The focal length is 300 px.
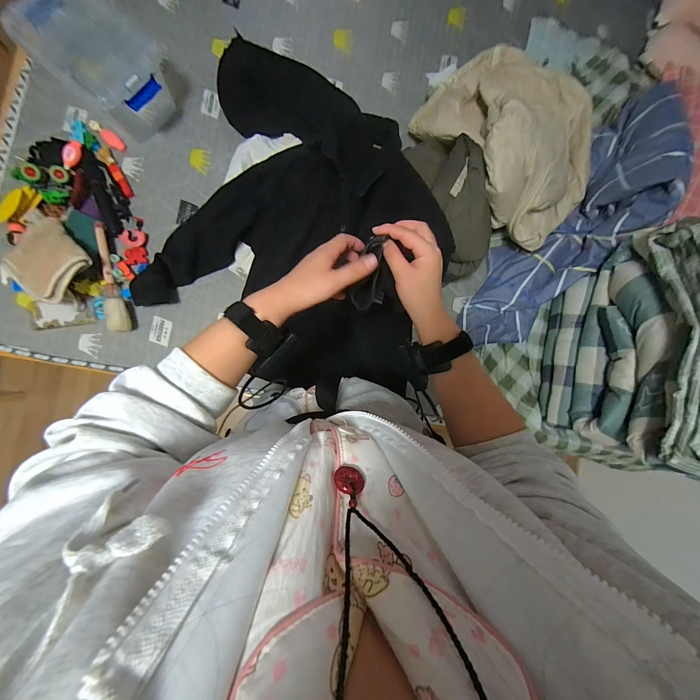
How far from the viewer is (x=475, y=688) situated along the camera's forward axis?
0.109m

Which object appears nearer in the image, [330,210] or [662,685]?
[662,685]

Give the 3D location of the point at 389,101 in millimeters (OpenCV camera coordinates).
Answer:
(113, -711, 862)

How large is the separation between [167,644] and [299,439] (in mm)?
129

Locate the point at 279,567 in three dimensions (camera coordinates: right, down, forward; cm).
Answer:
(-3.3, 10.3, 14.2)

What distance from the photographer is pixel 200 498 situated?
0.178 meters

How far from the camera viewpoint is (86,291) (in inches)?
29.53

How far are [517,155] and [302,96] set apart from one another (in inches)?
23.34

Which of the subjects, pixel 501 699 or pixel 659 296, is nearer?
pixel 501 699

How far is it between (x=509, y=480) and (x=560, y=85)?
1.017m

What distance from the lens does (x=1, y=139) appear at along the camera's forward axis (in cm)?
73.1

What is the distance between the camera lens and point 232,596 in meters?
0.127

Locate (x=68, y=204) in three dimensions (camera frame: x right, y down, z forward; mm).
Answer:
(-677, -351, 725)

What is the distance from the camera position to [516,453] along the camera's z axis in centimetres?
30.5

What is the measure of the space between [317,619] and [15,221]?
107.8cm

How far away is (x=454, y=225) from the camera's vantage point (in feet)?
2.216

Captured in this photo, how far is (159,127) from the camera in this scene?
795mm

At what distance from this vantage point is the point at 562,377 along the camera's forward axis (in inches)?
30.85

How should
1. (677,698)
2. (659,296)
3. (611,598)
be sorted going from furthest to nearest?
(659,296), (611,598), (677,698)

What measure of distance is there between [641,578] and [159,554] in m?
0.242

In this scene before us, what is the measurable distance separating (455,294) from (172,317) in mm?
779

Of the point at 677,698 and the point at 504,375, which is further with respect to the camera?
the point at 504,375

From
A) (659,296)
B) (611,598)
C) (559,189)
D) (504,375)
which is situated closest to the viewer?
(611,598)
